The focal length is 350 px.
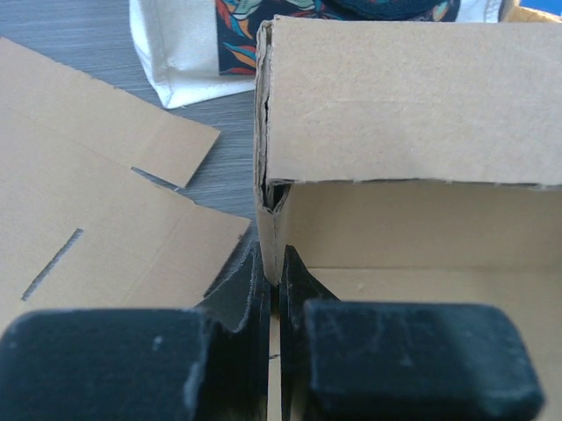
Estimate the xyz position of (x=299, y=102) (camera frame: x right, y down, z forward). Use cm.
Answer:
(0.5, -3.2, 9.9)

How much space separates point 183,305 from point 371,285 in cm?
12.8

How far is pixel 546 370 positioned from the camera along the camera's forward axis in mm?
216

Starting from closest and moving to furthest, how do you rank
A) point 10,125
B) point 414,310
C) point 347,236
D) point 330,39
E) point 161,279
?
point 414,310
point 330,39
point 347,236
point 161,279
point 10,125

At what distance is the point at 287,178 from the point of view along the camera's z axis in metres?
0.088

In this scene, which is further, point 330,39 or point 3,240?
point 3,240

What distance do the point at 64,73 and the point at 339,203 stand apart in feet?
0.993

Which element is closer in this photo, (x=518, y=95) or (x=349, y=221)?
(x=518, y=95)

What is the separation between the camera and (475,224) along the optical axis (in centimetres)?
19.2

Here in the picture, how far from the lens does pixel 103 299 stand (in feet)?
0.773

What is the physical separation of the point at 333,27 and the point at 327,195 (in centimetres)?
8.2

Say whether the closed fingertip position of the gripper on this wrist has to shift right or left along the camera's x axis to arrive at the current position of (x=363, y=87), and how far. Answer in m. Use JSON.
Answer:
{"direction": "right", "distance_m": 0.028}

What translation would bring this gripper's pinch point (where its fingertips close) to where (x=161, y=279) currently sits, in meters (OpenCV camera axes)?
(-0.081, 0.029, 0.092)

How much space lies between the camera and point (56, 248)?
0.251 m

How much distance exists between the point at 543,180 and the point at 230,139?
239 millimetres

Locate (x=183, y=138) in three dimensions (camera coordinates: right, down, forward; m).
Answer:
(-0.082, -0.062, 0.287)

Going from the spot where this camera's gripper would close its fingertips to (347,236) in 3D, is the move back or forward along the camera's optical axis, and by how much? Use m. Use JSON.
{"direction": "forward", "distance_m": 0.052}

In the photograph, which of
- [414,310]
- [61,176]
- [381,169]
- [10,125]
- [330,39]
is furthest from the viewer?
[10,125]

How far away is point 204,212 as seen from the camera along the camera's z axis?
0.263 meters

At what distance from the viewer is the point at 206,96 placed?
30.9 centimetres

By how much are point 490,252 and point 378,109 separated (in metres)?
0.169

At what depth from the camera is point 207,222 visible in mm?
260

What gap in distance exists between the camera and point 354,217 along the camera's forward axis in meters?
0.187

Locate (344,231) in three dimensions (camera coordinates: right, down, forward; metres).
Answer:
(0.036, 0.011, 0.197)

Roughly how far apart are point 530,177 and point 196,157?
0.236m

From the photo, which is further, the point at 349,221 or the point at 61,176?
the point at 61,176

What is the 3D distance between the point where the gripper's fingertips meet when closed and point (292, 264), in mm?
34
